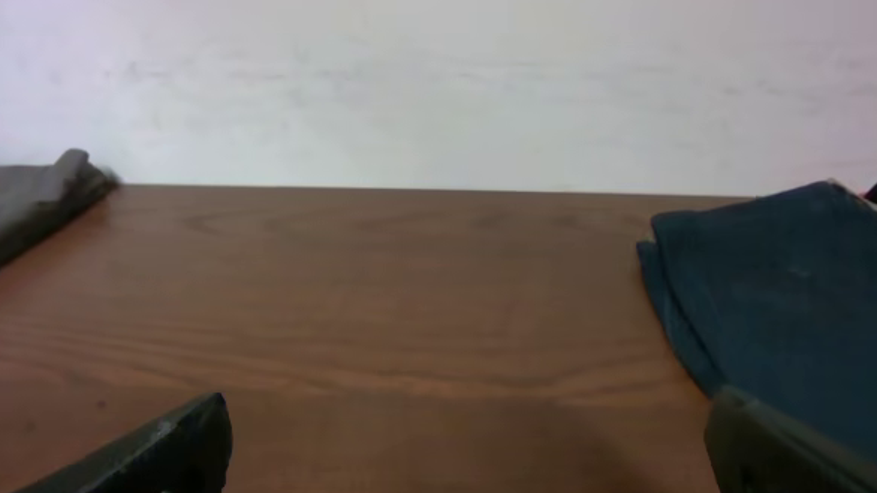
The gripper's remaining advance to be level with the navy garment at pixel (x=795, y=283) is 0.268 meters.
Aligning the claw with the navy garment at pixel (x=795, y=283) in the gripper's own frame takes 0.261 meters to the right and 0.110 meters down.
